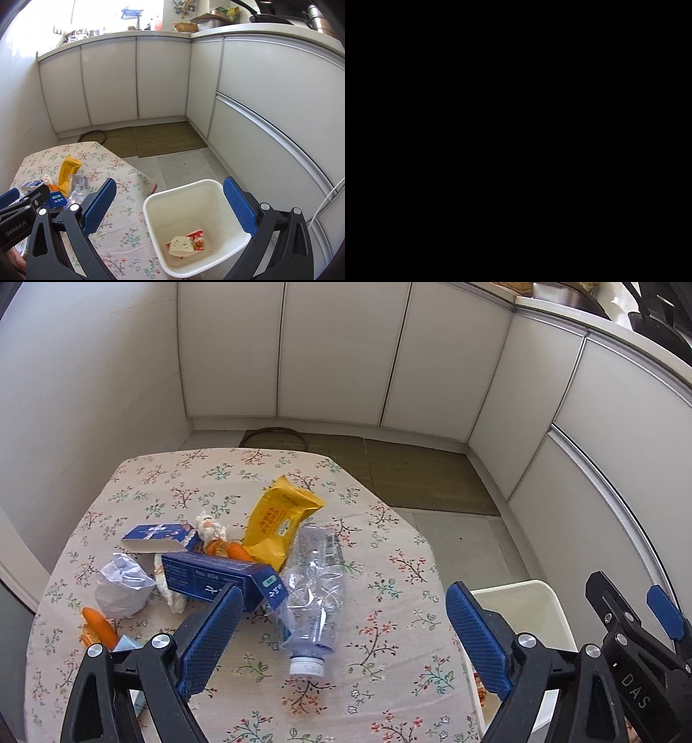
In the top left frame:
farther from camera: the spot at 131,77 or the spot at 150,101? the spot at 150,101
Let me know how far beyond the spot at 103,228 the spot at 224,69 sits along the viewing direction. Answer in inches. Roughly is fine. 13 inches
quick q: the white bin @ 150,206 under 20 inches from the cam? yes
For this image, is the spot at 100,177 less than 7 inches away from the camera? no
